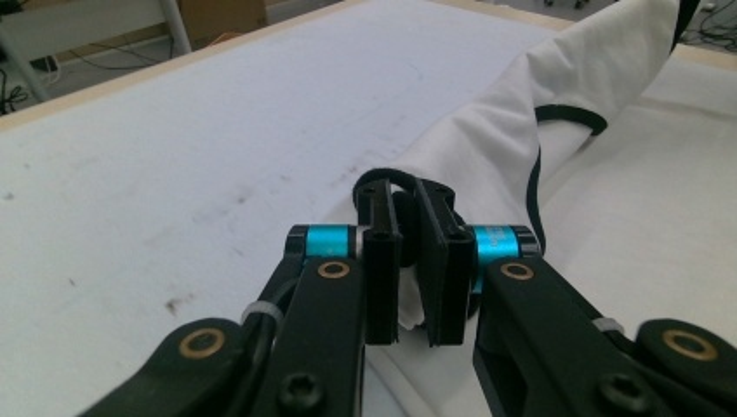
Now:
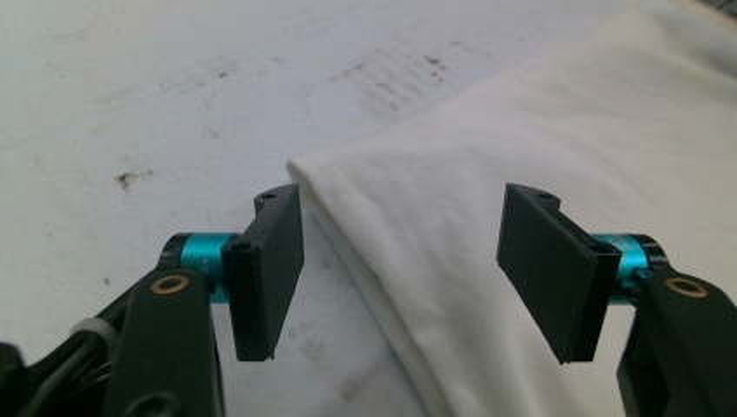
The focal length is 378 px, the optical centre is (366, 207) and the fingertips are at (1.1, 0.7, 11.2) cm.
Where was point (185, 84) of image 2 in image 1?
[212, 214]
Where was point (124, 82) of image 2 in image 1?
[164, 222]
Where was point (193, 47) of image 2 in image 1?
[216, 182]
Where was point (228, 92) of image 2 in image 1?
[247, 215]
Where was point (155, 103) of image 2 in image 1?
[190, 235]
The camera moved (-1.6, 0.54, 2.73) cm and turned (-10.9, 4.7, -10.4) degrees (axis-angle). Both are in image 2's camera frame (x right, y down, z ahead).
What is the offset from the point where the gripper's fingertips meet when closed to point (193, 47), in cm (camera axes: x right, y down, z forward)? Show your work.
Match in image 1: (216, 182)
Lens distortion: small
Corrected for the turn = (216, 182) rotated by (10.9, -4.7, 10.4) degrees = (187, 74)
Parallax in y = 74 - 47 = 27 px
Pixels from centre = 74 - 207 = -133 px
Depth = (focal length * move down - pixels from centre * move ahead) / parallax = (378 * 0.54 - (-133) * 2.73) / 27 = (204.12 - (-363.09)) / 27 = 567.21 / 27 = 21.0 cm
Right of the camera = (x - centre x) * depth / focal length = (193 - 366) * 21.0 / 378 = -9.6 cm
Down from the camera = (y - centre y) * depth / focal length = (47 - 207) * 21.0 / 378 = -8.9 cm
From the fingertips = (right, down, depth) - fingertips = (-9.6, -8.9, 21.0) - (1.1, 0.7, 11.2) = (-10.7, -9.6, 9.8) cm
Would closing now pinch that exact spot? no
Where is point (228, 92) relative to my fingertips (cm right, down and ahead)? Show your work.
Match in image 1: (247, 215)
Lens distortion: small
Corrected for the turn = (247, 215) rotated by (10.9, -4.7, 10.4) degrees = (216, 116)
Parallax in y = 116 - 92 = 24 px
Pixels from centre = 116 - 207 = -91 px
Depth = (focal length * move down - pixels from centre * move ahead) / parallax = (378 * 0.54 - (-91) * 2.73) / 24 = (204.12 - (-248.43)) / 24 = 452.55 / 24 = 18.9 cm
Right of the camera = (x - centre x) * depth / focal length = (228 - 366) * 18.9 / 378 = -6.9 cm
Down from the camera = (y - centre y) * depth / focal length = (92 - 207) * 18.9 / 378 = -5.8 cm
From the fingertips = (right, down, depth) - fingertips = (-6.9, -5.8, 18.9) - (1.1, 0.7, 11.2) = (-8.0, -6.5, 7.7) cm
Would closing now pinch that exact spot? no
